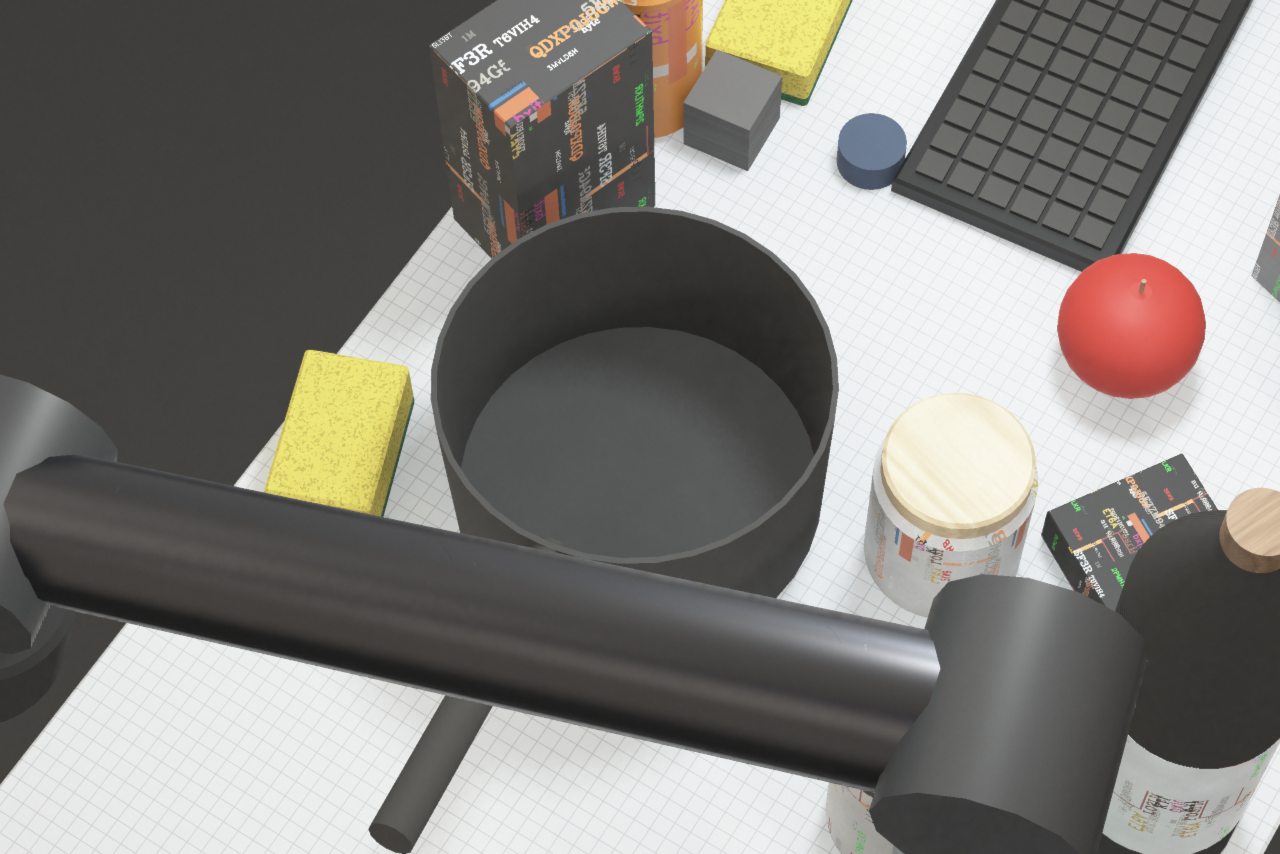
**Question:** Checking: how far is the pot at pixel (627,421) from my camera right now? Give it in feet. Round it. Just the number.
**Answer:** 5

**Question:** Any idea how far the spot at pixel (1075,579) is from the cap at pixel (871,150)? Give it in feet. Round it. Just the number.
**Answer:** 1

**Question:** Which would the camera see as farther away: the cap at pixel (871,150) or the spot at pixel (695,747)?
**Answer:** cap at pixel (871,150)

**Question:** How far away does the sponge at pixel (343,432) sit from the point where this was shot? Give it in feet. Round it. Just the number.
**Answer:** 5

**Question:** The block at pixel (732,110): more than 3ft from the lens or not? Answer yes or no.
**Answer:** yes

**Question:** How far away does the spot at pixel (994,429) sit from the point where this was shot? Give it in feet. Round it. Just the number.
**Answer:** 4

